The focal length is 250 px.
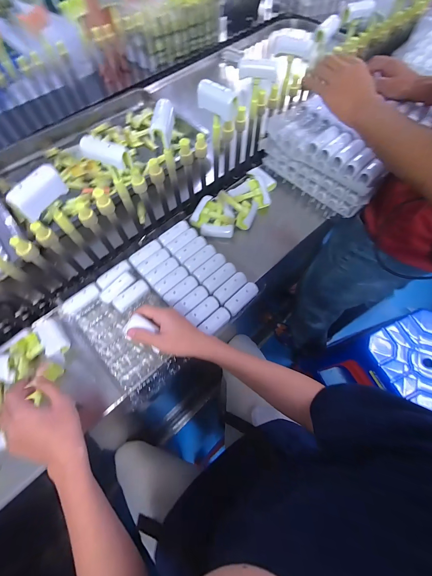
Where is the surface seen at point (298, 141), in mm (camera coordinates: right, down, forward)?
(192, -342, 584)

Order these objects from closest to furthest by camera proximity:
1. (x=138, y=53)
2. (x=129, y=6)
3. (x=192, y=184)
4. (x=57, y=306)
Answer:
1. (x=57, y=306)
2. (x=192, y=184)
3. (x=129, y=6)
4. (x=138, y=53)

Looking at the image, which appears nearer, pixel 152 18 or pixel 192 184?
pixel 192 184

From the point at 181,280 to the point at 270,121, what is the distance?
1.493ft

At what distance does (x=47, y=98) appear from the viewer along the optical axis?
822 millimetres

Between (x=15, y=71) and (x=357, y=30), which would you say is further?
(x=15, y=71)

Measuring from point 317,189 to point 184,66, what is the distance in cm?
84.2

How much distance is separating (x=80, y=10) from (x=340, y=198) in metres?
0.900

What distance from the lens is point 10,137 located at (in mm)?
794

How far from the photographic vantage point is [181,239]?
1.869 ft

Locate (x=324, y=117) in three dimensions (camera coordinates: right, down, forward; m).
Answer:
(0.249, -0.391, 0.575)

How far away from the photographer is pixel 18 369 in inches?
17.85

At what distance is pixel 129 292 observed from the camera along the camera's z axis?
1.687ft

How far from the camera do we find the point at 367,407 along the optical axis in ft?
1.004

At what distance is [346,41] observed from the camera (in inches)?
24.66

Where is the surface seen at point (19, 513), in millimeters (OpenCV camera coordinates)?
(-525, 603, 670)

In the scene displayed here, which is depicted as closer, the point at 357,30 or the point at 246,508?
the point at 246,508

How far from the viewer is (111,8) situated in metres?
0.750

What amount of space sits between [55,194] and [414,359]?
928 millimetres

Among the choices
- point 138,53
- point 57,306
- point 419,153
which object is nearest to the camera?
point 419,153

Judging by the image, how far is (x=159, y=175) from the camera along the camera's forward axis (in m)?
0.494

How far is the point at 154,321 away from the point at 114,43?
0.944 metres

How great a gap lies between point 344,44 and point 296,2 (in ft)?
2.455
